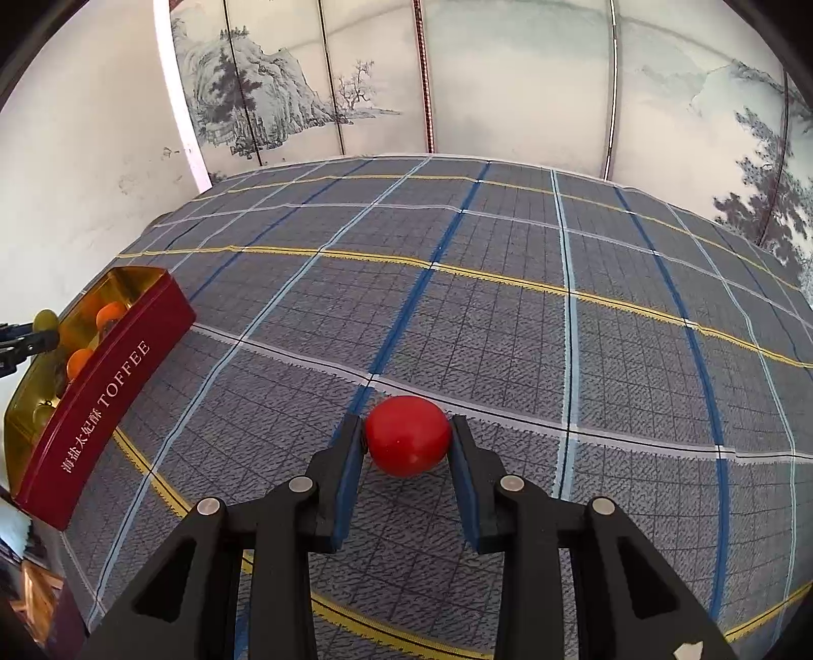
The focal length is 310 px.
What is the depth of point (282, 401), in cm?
15.7
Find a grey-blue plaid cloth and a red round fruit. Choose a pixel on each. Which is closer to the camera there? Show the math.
Grey-blue plaid cloth: at (508, 315), depth ~ 18.6 cm
Red round fruit: at (408, 435), depth ~ 10.0 cm
Depths: 10.0 < 18.6
Closer: red round fruit
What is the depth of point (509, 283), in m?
0.209
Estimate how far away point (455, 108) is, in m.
0.653
